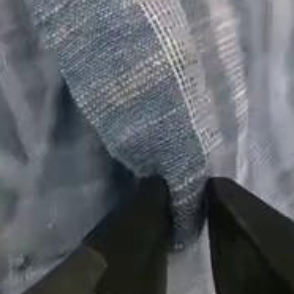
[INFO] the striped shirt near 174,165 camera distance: 109 millimetres
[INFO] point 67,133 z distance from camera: 135 millimetres
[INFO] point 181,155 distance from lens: 109 millimetres
